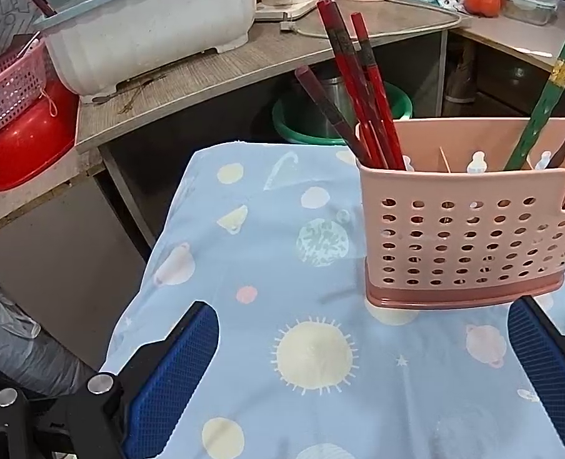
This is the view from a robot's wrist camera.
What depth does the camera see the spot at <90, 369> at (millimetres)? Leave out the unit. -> 898
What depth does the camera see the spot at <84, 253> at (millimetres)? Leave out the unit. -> 675
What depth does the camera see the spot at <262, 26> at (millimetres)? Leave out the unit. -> 733
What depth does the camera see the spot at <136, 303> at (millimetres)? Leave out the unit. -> 365
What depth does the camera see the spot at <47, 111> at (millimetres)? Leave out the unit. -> 621
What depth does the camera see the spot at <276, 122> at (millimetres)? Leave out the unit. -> 871
